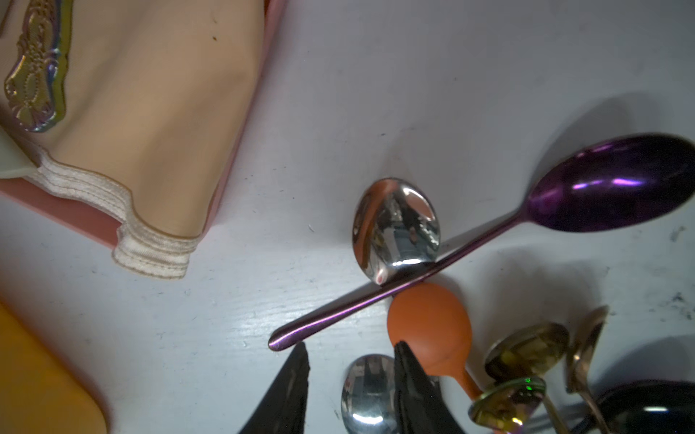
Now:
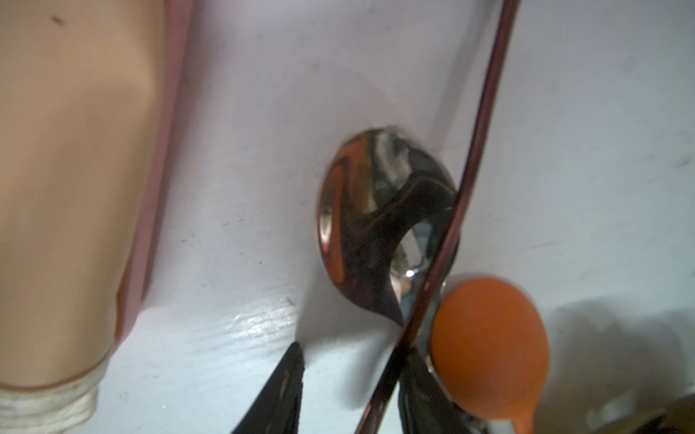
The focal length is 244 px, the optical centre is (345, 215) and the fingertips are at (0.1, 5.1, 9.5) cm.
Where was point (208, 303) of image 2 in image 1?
[255, 225]
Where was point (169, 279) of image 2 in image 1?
[232, 205]
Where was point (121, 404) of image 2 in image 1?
[185, 298]
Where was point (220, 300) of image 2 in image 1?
[263, 224]
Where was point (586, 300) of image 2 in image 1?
[518, 247]
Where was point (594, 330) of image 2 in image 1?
[523, 275]
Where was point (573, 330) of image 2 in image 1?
[510, 269]
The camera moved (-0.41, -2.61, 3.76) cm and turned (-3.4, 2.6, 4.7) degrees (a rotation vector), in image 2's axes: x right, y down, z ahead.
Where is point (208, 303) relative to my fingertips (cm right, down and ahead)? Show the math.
Same point in image 1: (255, 225)
Lens distortion: small
Corrected for the turn = (255, 225) rotated by (3.4, -2.6, -4.7) degrees = (243, 218)
Shift in y = 218 - 303 = -85 px
Pixels from centre = 218 - 215 = 3 px
Depth = (focal length * move down - pixels from centre * move ahead) / shift = (244 * (-2.61) - 3 * 3.76) / (-85) = (-636.84 - 11.28) / (-85) = -648.12 / (-85) = 7.6 cm
Right of the camera = (x - centre x) * depth / focal length = (208 - 345) * 7.6 / 244 = -4.3 cm
Down from the camera = (y - centre y) * depth / focal length = (303 - 215) * 7.6 / 244 = 2.7 cm
Offset = (right, down, depth) - fingertips = (-4.3, 2.7, 7.6) - (0.1, 5.1, 9.5) = (-4.4, -2.4, -1.9) cm
If I closed now, would that point be between the fingertips? no
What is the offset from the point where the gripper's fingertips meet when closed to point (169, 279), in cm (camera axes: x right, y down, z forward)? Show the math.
Same point in image 1: (232, 205)
Lens distortion: small
Corrected for the turn = (232, 205) rotated by (3.4, -2.6, -4.7) degrees = (217, 200)
Shift in y = 200 - 279 = -79 px
Pixels from centre = 200 - 215 = -15 px
Depth = (focal length * move down - pixels from centre * move ahead) / shift = (244 * (-2.61) - (-15) * 3.76) / (-79) = (-636.84 - (-56.4)) / (-79) = -580.44 / (-79) = 7.3 cm
Right of the camera = (x - centre x) * depth / focal length = (169 - 345) * 7.3 / 244 = -5.3 cm
Down from the camera = (y - centre y) * depth / focal length = (279 - 215) * 7.3 / 244 = 1.9 cm
Offset = (right, down, depth) - fingertips = (-5.3, 1.9, 7.3) - (0.1, 5.1, 9.5) = (-5.4, -3.2, -2.2) cm
If I closed now, would that point be between the fingertips? no
